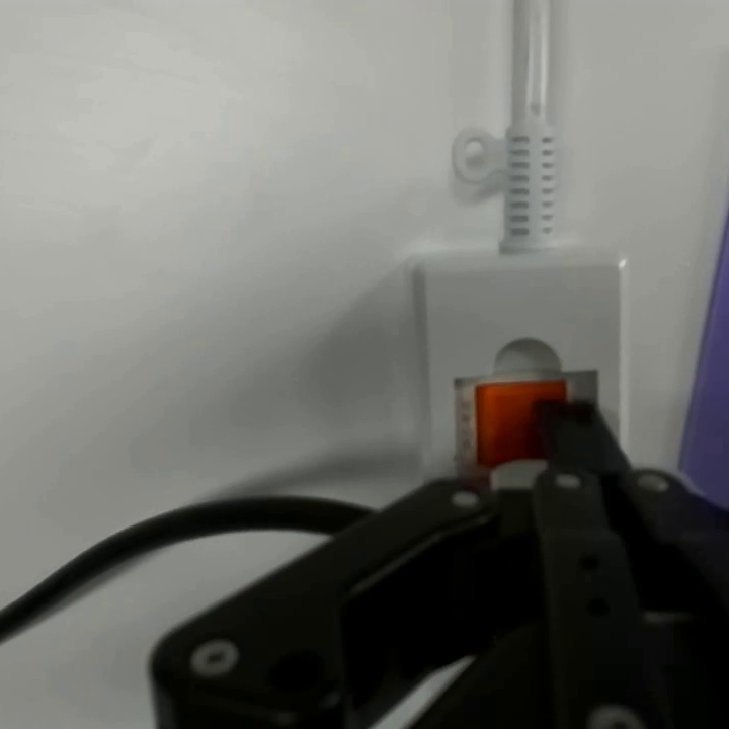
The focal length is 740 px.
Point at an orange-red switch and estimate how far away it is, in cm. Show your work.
Pixel: (505, 398)
Opposite edges: (520, 382), (523, 458)
Size in pixels = sqrt((523 - 520)^2 + (458 - 382)^2) = 76 px
Actual size ≈ 1.8 cm
Depth = focal length * actual size / size in pixels = 740 * 1.8 / 76 = 17.5 cm
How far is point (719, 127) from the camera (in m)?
0.200
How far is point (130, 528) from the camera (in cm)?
20.8
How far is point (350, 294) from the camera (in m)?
0.201
